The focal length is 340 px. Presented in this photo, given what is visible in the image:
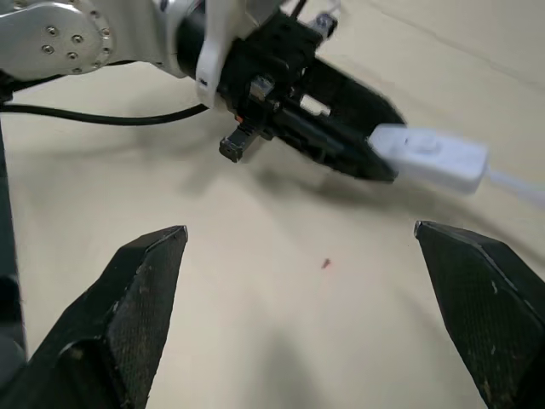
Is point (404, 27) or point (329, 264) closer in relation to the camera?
point (329, 264)

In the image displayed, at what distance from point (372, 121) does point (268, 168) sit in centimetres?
7.6

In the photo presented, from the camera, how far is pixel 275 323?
174mm

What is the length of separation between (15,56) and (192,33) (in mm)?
91

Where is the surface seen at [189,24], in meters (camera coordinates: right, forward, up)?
(-0.042, 0.177, 0.095)

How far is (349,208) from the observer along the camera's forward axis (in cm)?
20.9

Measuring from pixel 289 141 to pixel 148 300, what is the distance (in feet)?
0.446

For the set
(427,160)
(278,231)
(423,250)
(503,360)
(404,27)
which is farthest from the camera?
(404,27)

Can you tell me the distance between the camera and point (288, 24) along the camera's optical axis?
0.177 meters

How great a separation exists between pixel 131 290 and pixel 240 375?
0.383 ft

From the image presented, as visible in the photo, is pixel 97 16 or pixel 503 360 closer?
pixel 503 360

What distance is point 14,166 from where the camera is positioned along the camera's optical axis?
258mm

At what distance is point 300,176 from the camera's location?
0.742ft

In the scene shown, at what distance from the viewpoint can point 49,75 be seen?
0.186 meters

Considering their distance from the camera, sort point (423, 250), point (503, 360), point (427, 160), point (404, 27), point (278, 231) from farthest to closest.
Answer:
point (404, 27)
point (278, 231)
point (427, 160)
point (423, 250)
point (503, 360)

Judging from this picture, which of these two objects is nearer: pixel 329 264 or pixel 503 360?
pixel 503 360

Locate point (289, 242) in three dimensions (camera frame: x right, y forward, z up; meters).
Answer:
(0.013, 0.201, -0.023)

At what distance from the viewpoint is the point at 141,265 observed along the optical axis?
0.231ft

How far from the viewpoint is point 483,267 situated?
0.230 ft

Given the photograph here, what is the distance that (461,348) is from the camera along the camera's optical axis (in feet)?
0.253

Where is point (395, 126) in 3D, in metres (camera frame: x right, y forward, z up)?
(0.069, 0.182, 0.042)

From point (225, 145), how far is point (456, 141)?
114 millimetres
